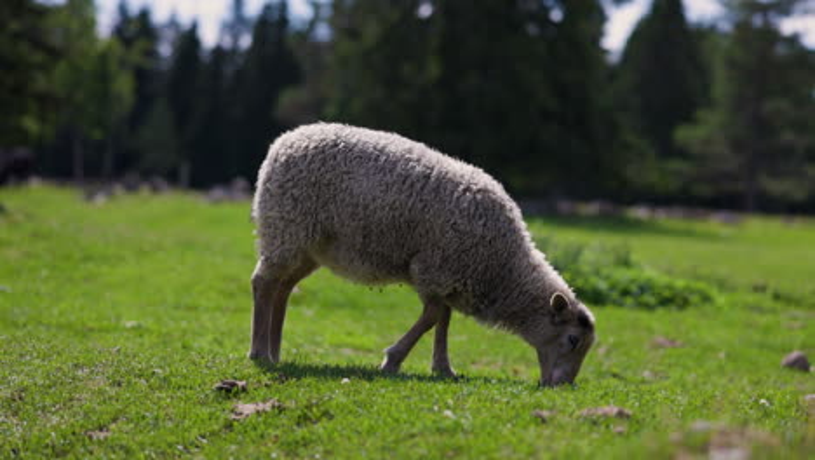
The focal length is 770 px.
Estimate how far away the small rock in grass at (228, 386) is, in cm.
742.2
